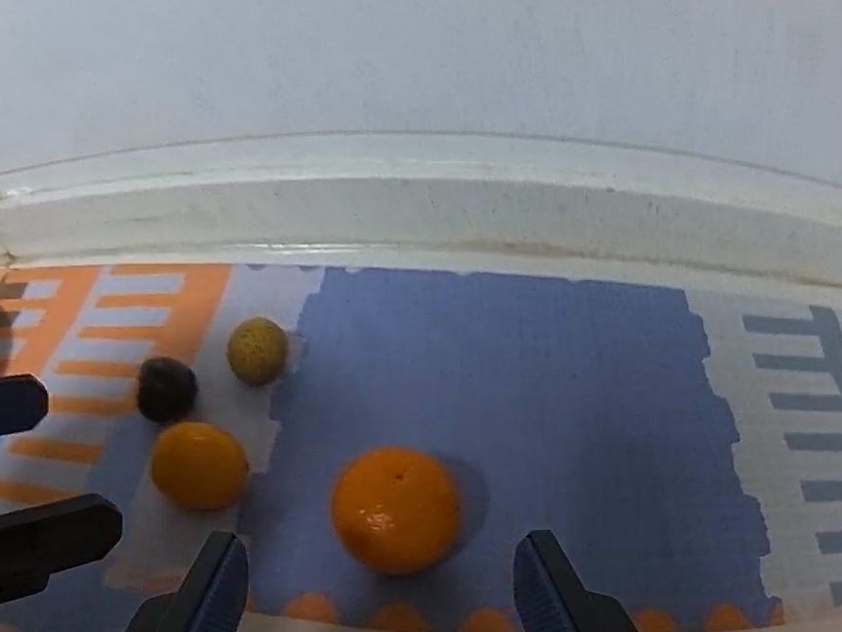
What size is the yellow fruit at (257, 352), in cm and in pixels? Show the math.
True size ≈ 2.9 cm
Opposite edges: (257, 317), (257, 386)
Apparent size = 386 - 317 = 69 px
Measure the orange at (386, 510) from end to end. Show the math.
True size ≈ 3.9 cm
Opposite edges: (331, 510), (459, 510)
Apparent size = 459 - 331 = 128 px
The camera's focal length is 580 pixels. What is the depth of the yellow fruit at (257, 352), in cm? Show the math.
Distance = focal length · true size / apparent size = 580 · 2.9 / 69 = 24.4 cm
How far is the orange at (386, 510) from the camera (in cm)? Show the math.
Distance = focal length · true size / apparent size = 580 · 3.9 / 128 = 17.7 cm
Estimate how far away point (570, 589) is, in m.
0.10
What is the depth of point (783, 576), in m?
0.17
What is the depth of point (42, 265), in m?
0.34
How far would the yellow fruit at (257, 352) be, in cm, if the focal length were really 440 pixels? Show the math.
Distance = focal length · true size / apparent size = 440 · 2.9 / 69 = 18.5 cm
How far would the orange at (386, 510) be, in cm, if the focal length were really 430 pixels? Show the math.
Distance = focal length · true size / apparent size = 430 · 3.9 / 128 = 13.1 cm
